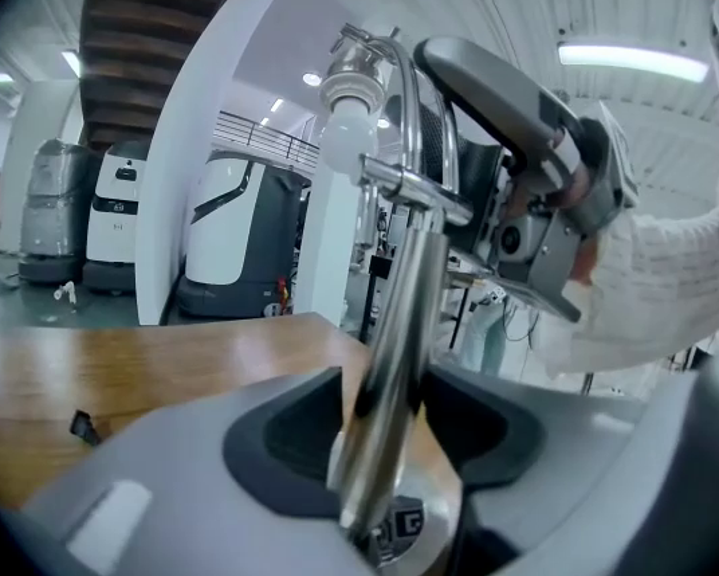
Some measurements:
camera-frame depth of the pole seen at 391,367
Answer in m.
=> 0.078 m
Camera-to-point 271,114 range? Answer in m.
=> 4.463 m
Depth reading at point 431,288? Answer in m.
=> 0.075 m
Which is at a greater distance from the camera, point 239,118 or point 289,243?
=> point 239,118
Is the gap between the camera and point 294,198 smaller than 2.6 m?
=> yes
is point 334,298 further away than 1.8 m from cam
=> no
